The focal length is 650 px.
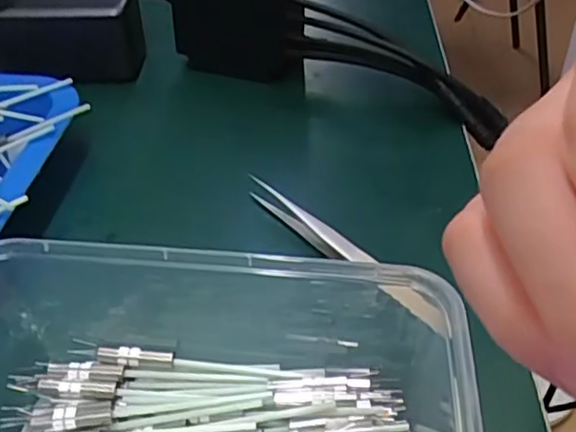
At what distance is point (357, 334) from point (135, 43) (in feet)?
0.926

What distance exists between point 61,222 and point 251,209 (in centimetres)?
9.7

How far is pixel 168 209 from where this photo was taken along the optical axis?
0.350m

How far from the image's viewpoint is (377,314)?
0.251 meters

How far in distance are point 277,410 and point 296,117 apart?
0.766ft

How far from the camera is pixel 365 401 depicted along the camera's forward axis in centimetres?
22.1

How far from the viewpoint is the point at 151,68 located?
1.483 feet

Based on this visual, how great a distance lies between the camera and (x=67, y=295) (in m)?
0.261

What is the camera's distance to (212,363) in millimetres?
235

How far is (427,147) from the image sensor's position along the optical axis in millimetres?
386

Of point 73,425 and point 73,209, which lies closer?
point 73,425

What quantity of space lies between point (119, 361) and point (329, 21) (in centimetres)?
25.2

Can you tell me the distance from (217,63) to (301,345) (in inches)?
10.03

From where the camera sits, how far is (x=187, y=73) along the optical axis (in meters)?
0.453

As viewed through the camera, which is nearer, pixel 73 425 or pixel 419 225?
pixel 73 425

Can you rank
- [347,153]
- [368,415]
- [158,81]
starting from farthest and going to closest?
[158,81], [347,153], [368,415]

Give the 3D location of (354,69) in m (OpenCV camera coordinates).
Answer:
(0.042, -0.093, 0.415)

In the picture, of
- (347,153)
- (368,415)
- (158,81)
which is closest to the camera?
(368,415)

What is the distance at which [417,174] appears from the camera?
0.368m

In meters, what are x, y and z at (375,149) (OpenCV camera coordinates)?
(0.053, -0.039, 0.388)

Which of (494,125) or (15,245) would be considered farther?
(494,125)

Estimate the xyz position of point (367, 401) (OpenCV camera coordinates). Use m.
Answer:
(0.027, 0.064, 0.222)

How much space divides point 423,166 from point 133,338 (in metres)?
0.202
